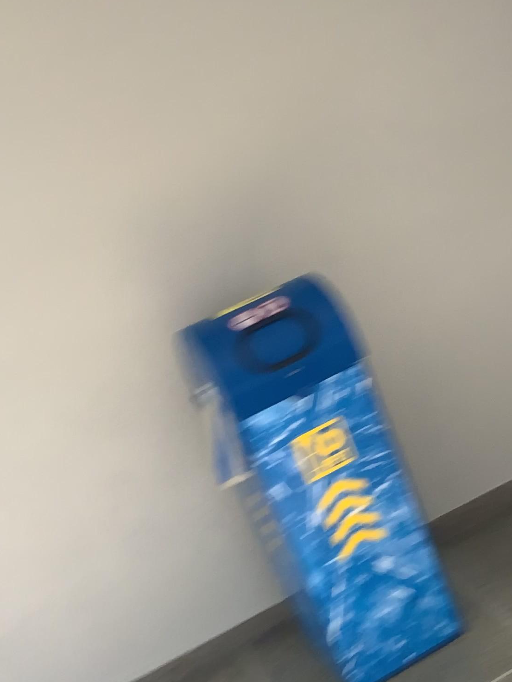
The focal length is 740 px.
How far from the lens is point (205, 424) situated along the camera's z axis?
2273 mm

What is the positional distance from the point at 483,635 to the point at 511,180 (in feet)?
4.81

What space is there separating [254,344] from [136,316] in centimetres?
54

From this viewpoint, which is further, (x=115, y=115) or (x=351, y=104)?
(x=351, y=104)

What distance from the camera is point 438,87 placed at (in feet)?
7.93

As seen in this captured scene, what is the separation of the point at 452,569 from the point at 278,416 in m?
0.93

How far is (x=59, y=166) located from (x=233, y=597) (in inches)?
56.9

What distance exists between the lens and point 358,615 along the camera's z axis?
1972 mm

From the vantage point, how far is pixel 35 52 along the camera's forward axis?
208 centimetres

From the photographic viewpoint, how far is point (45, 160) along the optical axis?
2120 millimetres

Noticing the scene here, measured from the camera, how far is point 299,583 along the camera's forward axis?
194cm

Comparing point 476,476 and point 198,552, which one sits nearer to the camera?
point 198,552

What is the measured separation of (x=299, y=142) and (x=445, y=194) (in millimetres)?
530

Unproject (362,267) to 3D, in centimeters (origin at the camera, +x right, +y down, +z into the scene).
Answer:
(34, -24, 242)

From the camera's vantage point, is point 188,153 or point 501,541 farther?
point 501,541

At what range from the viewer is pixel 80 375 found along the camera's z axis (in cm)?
220

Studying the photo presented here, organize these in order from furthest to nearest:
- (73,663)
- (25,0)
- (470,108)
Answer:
(470,108)
(73,663)
(25,0)

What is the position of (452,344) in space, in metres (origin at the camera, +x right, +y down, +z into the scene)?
(0.67, 0.01, 2.53)

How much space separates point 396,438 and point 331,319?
2.51ft

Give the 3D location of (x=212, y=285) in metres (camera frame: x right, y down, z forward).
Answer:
(-0.13, -0.17, 2.29)

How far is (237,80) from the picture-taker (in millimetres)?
2241

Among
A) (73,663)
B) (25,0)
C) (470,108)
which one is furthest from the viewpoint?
(470,108)

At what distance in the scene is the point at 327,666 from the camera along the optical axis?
2131 mm
